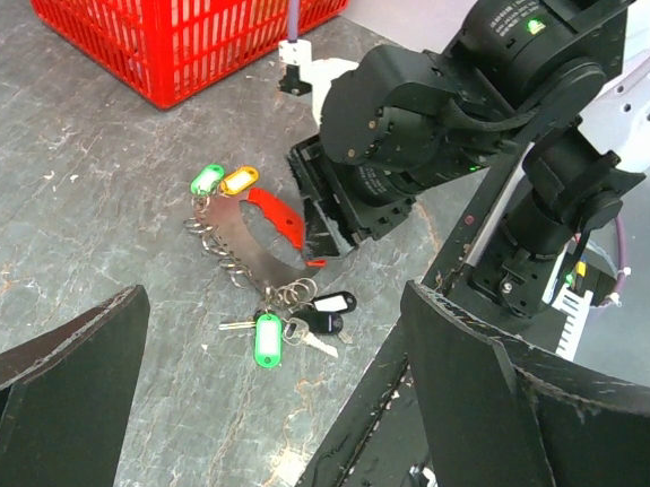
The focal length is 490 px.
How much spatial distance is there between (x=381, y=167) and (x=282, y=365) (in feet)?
0.67

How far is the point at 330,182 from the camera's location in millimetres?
393

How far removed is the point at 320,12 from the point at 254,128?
0.25m

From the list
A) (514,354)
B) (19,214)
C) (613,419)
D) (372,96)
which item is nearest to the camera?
(613,419)

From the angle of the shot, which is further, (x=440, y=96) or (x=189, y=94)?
(x=189, y=94)

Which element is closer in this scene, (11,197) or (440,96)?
(440,96)

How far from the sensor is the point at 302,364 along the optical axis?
425 mm

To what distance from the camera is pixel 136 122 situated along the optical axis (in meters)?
0.55

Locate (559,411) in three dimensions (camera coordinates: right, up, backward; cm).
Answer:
(3.2, -2.3, -7.0)

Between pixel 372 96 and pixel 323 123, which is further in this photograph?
pixel 323 123

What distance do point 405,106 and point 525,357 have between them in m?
0.21

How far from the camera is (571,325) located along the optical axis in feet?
1.67

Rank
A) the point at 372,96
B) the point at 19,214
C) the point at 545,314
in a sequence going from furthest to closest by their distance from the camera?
the point at 545,314 → the point at 19,214 → the point at 372,96

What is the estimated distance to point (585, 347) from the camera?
49.7 cm

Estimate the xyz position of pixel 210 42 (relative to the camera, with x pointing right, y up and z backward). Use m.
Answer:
(-0.130, 0.228, -0.538)

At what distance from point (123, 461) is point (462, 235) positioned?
40.0 cm

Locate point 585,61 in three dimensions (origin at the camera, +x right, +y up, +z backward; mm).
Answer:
(139, 98, -273)

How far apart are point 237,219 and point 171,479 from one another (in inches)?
9.77

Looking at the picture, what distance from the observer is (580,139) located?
0.44m

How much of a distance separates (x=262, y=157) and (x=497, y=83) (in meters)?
0.31

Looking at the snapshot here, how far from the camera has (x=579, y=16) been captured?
0.871ft

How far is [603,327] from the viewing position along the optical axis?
516mm

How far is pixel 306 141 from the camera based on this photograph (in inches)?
15.44
